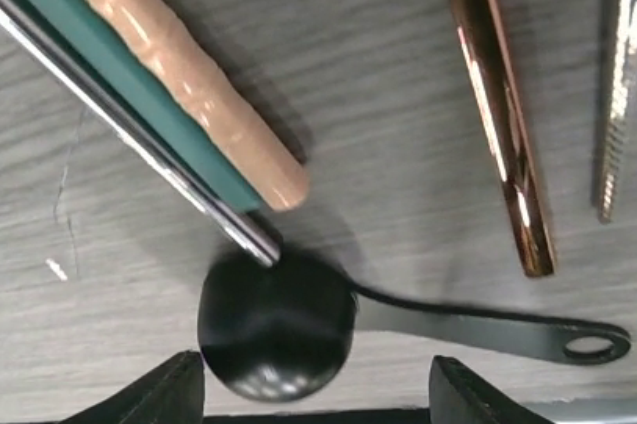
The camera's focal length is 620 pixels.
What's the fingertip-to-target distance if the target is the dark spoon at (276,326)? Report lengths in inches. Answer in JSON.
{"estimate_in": 0.9}
